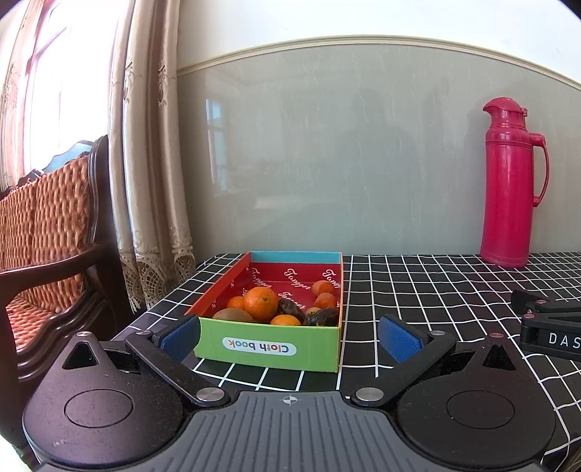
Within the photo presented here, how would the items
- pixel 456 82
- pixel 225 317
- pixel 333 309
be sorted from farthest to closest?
pixel 456 82 → pixel 333 309 → pixel 225 317

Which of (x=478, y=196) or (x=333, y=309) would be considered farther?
(x=478, y=196)

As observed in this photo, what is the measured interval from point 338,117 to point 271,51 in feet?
0.858

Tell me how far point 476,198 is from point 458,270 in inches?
8.70

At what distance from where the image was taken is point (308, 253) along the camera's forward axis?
0.478 metres

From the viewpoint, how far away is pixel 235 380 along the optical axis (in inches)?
10.12

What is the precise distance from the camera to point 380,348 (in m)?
0.293

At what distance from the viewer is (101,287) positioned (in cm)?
64.2

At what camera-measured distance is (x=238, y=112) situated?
25.21 inches

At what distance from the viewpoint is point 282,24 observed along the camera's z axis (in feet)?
1.788

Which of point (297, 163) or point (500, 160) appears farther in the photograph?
point (297, 163)

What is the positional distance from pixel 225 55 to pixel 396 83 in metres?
0.466

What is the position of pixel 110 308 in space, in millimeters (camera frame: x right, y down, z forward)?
(-537, 174, 668)

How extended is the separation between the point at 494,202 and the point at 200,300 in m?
0.621

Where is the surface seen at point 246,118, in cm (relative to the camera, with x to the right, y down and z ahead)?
(-11.3, -34.3, 64.1)

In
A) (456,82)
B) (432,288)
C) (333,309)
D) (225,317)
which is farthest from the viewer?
(456,82)

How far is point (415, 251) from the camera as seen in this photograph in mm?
635

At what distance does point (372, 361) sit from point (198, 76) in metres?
0.800

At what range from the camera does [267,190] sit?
68.1 centimetres

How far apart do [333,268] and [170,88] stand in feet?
1.998

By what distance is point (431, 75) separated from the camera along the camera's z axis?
1.641ft

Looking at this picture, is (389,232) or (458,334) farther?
(389,232)

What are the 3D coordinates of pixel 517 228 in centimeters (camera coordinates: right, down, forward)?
(50.8, -4.9, 44.7)
